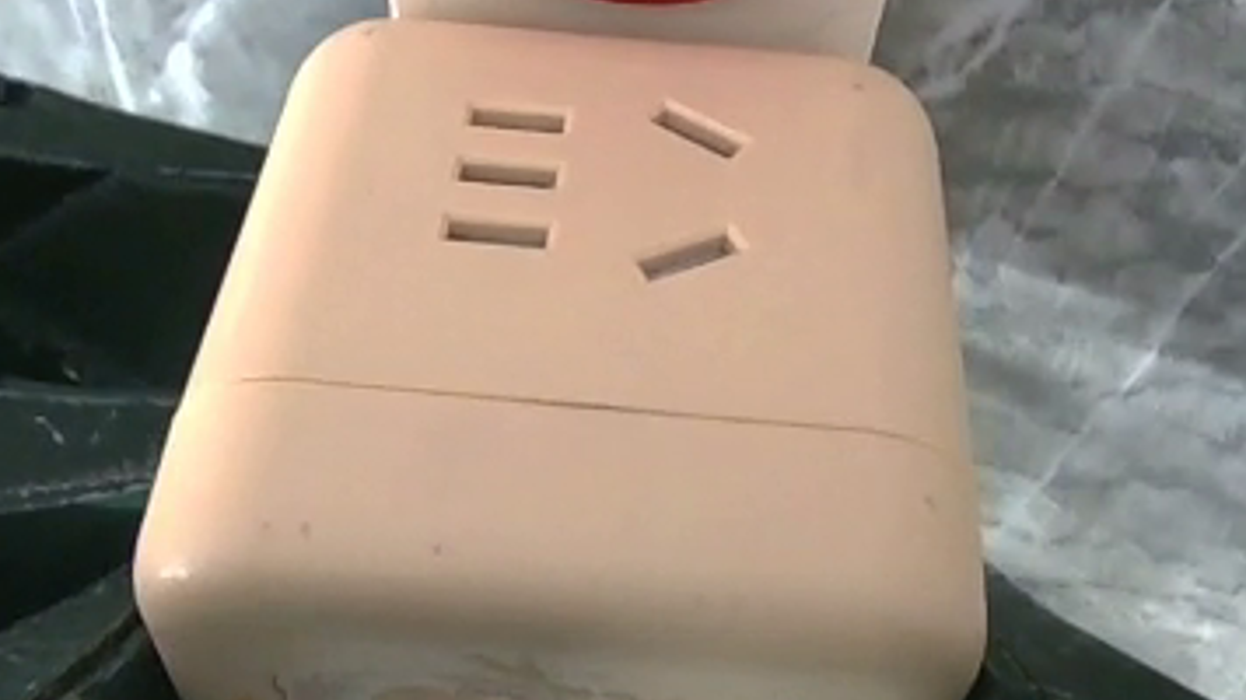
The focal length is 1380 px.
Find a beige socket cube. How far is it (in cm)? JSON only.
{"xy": [561, 565], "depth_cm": 8.7}
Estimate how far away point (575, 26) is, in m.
0.123
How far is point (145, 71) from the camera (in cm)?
29.1
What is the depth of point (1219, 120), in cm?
13.6
